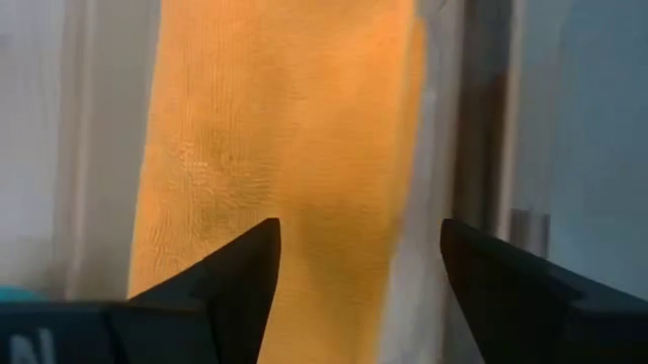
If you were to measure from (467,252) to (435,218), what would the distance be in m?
0.124

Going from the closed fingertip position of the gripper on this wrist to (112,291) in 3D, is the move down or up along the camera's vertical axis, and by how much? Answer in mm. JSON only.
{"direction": "down", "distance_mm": 46}

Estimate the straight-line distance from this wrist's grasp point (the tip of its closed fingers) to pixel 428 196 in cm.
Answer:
10.4

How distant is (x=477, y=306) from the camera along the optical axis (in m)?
0.072

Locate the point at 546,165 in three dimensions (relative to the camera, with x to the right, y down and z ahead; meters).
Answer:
(0.137, -0.011, 0.202)

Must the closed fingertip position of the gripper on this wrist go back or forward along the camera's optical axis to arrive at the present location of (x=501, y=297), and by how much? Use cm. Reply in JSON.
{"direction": "back", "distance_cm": 4.5}

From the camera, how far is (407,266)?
19.8 cm

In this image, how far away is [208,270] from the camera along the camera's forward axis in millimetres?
71

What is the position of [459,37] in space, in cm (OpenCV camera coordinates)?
(8.1, -8.8, 19.8)

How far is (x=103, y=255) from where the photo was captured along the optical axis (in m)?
0.192

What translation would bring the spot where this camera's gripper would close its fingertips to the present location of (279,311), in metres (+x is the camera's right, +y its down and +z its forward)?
(-0.030, 0.036, 0.030)

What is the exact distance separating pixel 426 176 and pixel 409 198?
1.7 centimetres

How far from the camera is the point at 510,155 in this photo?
0.201 meters

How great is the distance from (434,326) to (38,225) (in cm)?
24.2

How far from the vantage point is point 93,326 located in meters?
0.036

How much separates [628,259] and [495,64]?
149 mm

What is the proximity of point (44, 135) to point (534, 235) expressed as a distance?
11.77 inches

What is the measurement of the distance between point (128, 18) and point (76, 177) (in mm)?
98

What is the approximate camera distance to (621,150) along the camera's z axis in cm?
20.4

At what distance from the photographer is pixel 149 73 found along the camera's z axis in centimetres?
19.1

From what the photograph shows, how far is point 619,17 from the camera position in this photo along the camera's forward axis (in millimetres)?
202

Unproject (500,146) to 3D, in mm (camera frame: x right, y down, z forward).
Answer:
(108, -23, 201)
